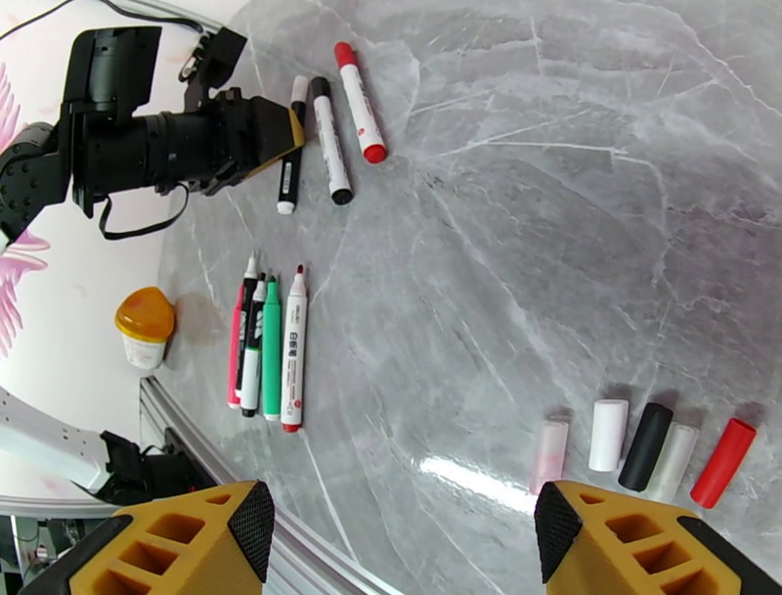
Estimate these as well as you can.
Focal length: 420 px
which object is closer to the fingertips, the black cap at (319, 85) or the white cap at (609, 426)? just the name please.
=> white cap
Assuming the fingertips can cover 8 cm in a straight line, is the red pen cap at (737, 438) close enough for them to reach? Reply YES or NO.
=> NO.
